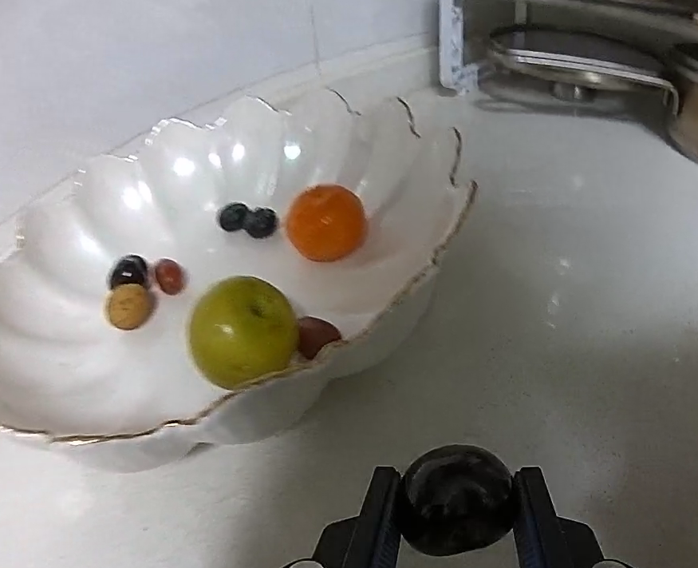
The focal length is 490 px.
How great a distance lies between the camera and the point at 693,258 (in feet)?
0.83

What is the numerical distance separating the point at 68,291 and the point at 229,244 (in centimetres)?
11.3

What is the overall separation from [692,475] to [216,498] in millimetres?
200

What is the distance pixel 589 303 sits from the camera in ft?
0.78

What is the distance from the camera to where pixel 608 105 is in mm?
457

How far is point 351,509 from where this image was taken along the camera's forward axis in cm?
17.4

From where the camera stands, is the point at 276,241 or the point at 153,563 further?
the point at 276,241

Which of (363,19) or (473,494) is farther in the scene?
(363,19)

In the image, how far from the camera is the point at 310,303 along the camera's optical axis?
0.842ft

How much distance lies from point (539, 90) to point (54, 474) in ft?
1.82

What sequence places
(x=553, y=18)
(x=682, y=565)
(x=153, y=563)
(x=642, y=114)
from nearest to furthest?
(x=682, y=565), (x=153, y=563), (x=642, y=114), (x=553, y=18)

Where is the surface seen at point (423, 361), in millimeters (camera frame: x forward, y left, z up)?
(225, -34, -36)

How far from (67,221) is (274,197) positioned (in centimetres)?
14.8

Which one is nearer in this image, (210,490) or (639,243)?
(210,490)

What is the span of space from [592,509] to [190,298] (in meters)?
0.23

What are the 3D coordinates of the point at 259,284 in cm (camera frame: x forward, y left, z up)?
(20.7, 3.8, 0.1)

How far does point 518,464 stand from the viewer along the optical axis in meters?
0.17

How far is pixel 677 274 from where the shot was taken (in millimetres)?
245

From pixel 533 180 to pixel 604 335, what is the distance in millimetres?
161

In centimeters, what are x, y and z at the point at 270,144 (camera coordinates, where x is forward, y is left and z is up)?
(34.1, 5.8, 9.9)

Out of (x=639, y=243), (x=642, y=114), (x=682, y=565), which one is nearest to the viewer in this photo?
(x=682, y=565)

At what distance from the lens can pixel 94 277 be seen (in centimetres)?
29.9

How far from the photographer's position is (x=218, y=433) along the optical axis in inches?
5.95
